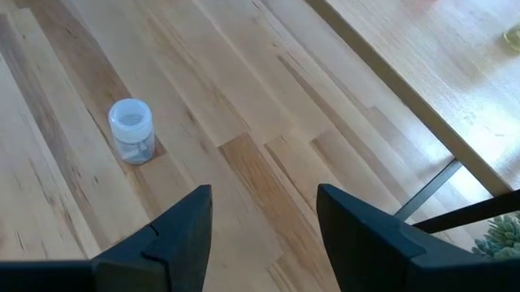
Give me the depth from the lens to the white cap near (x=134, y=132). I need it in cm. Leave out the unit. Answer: 23.4
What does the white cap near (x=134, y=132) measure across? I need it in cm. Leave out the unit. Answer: 3.1
